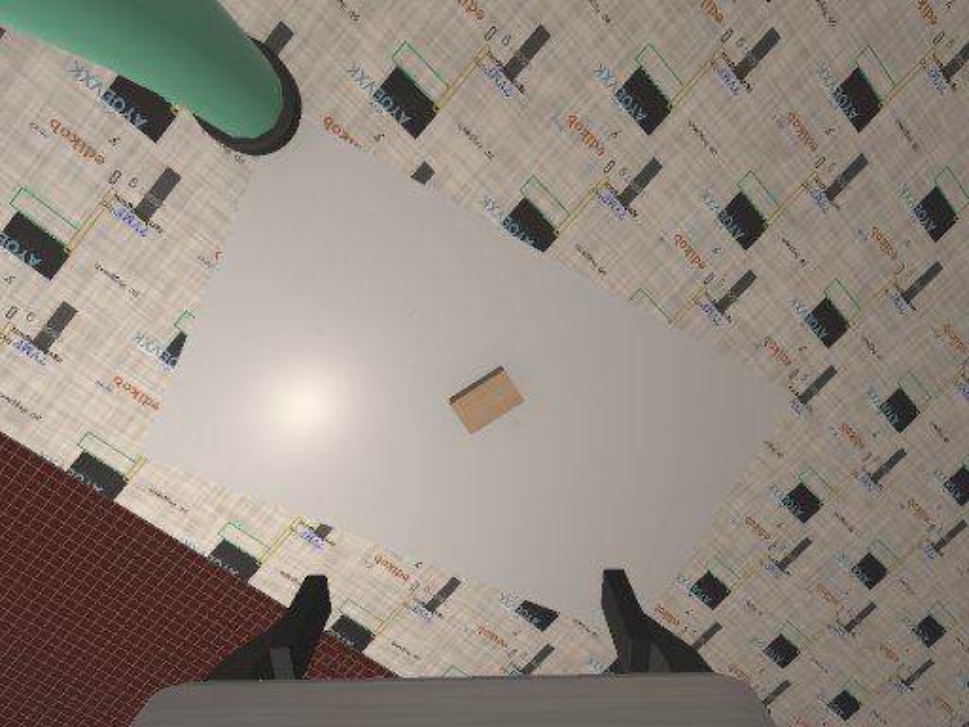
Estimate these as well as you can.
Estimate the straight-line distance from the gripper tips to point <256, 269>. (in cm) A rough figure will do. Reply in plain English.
The separation between the fingertips and point <256, 269> measures 37 cm.
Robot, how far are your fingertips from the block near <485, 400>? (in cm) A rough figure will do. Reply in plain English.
The distance separating the block near <485, 400> from the fingertips is 28 cm.
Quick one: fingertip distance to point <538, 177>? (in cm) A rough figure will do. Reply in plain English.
The separation between the fingertips and point <538, 177> measures 38 cm.
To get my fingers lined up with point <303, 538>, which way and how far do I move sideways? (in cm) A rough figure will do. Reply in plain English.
Taken left-right from the claw, point <303, 538> is located 20 cm to the left.
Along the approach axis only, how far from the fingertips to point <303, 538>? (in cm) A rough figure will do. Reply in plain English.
Only counting the approach direction, point <303, 538> is forward of the fingertip plane by 27 cm.
